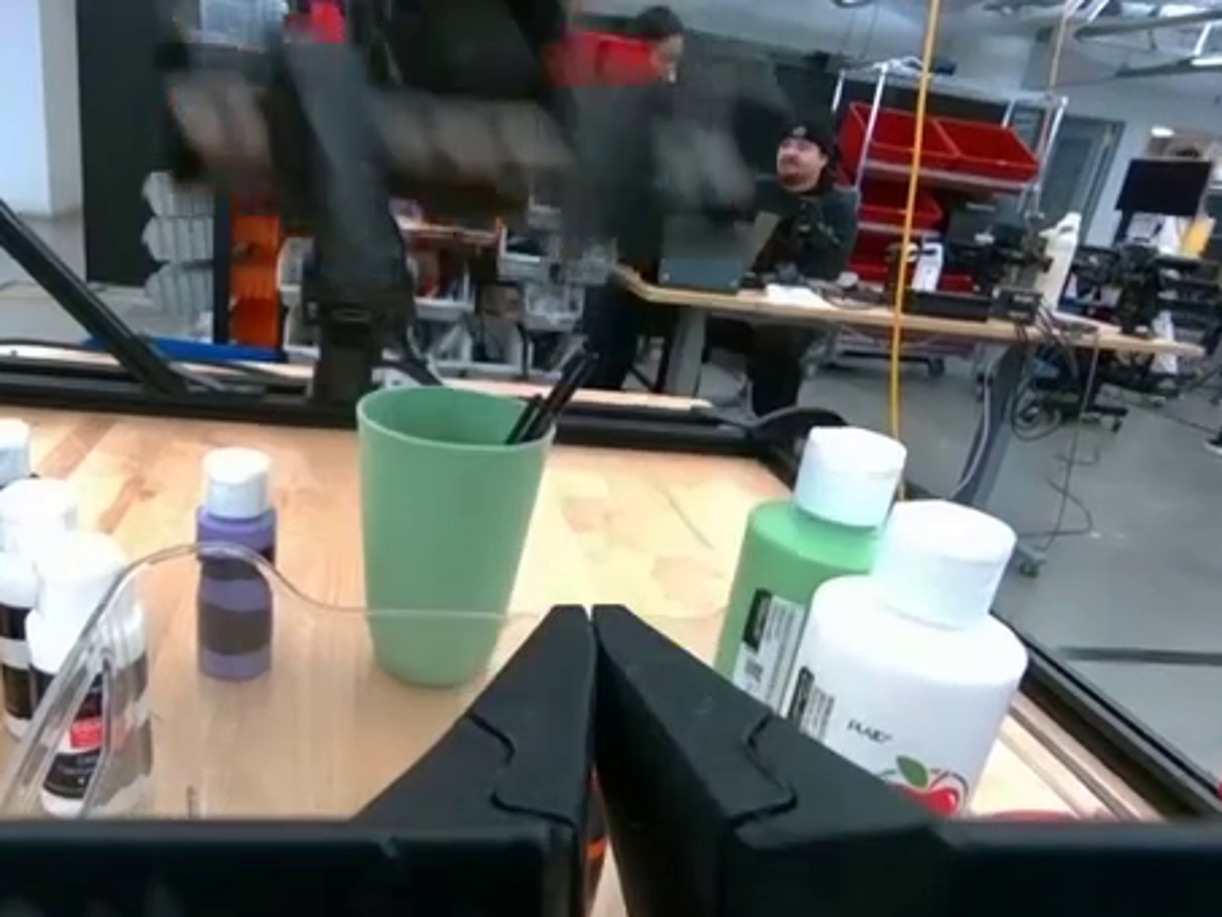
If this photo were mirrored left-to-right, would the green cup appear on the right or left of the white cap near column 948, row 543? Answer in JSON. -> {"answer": "right"}
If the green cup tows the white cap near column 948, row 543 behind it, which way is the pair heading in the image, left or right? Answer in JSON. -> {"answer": "left"}
